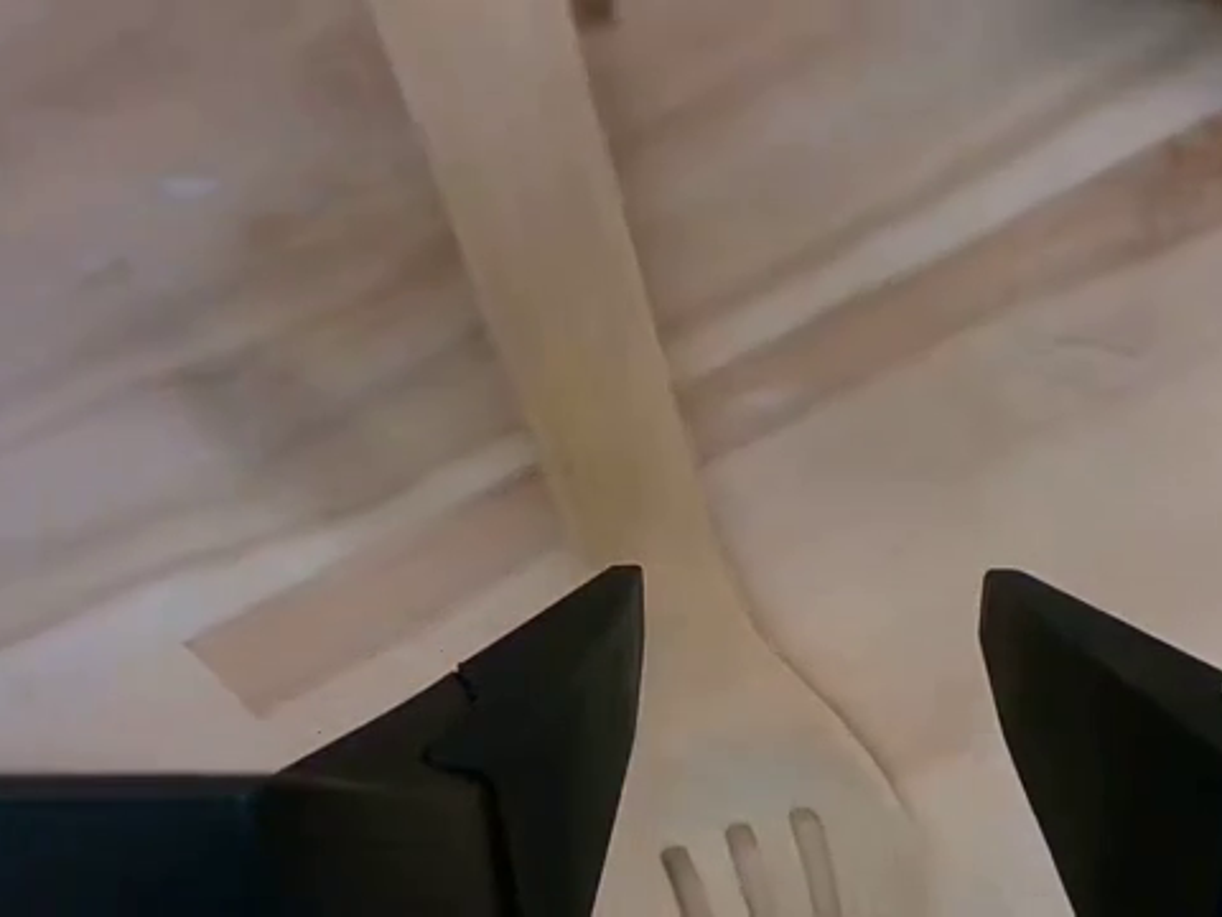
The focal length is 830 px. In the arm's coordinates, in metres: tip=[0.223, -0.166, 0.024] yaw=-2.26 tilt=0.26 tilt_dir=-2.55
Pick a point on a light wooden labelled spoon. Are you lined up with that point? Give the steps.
Light wooden labelled spoon: at (765, 829)
Where the gripper would land: (762, 530)
Gap right in the picture: about 0.001 m
Gap up in the picture: about -0.063 m
Picture right, in the arm's axes = (cos(yaw), sin(yaw)) = (cos(-2.26), sin(-2.26)) = (-0.636, -0.772)
Picture up, in the arm's axes = (-sin(yaw), cos(yaw)) = (0.772, -0.636)
Move = gap right * picture right + gap up * picture up = 0.001 * (-0.636, -0.772) + (-0.063) * (0.772, -0.636) = (-0.049, 0.039) m
New position = tip + move = (0.223, -0.166) + (-0.049, 0.039) = (0.174, -0.127) m
Length of the move = sqrt((-0.049)^2 + 0.039^2) = 0.063 m
Lined up (within 0.02 m)? 0.063 >= 0.02, so no
